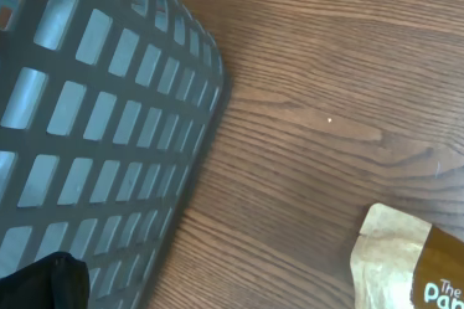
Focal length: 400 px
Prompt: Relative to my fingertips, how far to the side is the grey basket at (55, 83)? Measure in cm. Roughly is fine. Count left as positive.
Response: +10

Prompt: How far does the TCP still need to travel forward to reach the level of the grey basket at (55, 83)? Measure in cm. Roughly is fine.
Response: 10

